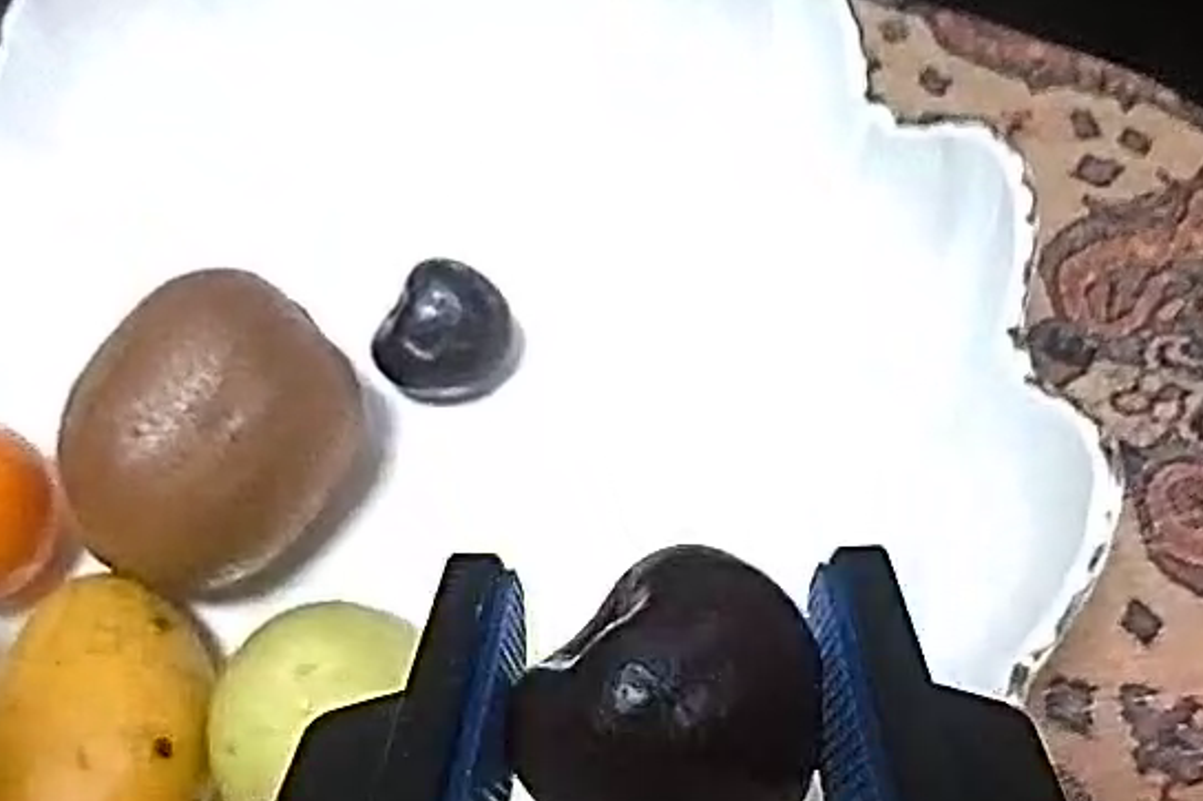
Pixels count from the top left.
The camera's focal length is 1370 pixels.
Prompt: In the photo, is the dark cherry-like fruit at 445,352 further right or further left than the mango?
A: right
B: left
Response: A: right

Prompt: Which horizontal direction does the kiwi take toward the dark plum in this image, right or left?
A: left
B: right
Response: B: right

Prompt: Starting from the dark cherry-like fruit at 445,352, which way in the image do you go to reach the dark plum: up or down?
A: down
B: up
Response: A: down

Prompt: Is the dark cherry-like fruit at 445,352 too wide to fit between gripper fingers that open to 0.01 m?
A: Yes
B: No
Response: A: Yes

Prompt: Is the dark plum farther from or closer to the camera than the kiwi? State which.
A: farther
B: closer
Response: B: closer

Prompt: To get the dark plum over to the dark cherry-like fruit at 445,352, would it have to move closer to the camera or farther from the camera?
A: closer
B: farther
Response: B: farther

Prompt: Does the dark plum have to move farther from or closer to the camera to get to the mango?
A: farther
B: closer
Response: A: farther

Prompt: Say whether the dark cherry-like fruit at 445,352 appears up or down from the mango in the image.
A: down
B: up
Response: B: up

